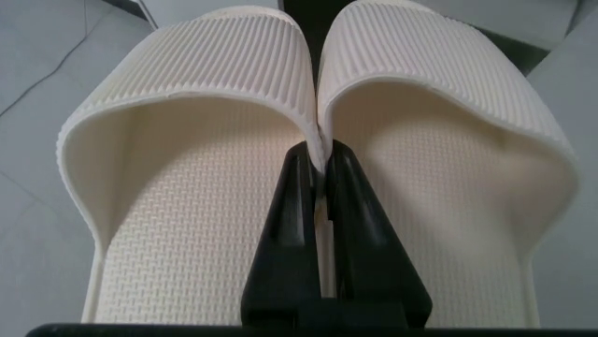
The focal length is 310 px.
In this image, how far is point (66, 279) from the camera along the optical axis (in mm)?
853

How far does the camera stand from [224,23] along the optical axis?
0.187 m

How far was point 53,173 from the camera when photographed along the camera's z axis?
3.193ft

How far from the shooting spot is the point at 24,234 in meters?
0.918

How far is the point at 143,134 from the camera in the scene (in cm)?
20.8

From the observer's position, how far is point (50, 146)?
1015 millimetres

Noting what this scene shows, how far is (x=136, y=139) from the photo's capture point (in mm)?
209
